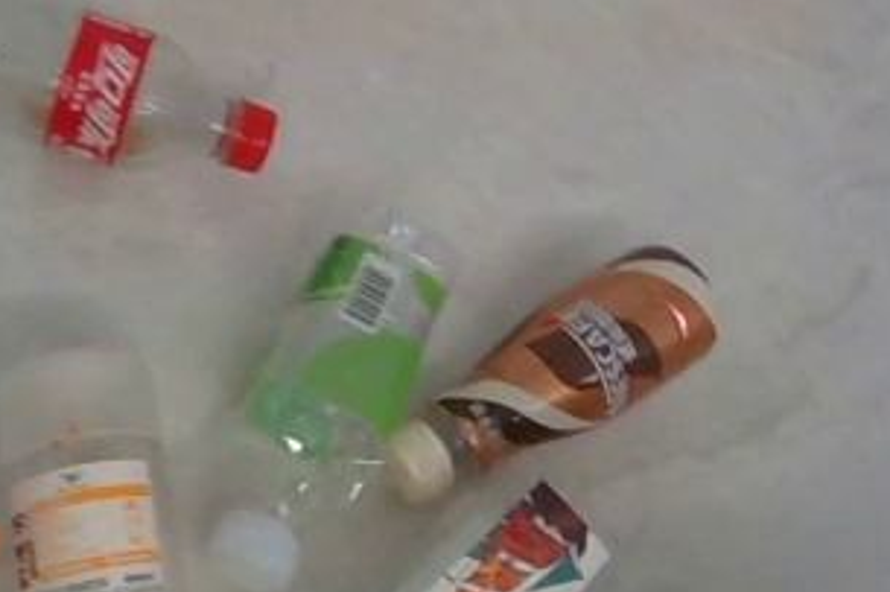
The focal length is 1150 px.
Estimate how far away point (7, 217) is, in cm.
48.5
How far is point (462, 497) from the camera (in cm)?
48.7
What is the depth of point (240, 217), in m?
0.52
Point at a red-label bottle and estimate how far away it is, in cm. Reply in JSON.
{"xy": [103, 88], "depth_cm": 46.6}
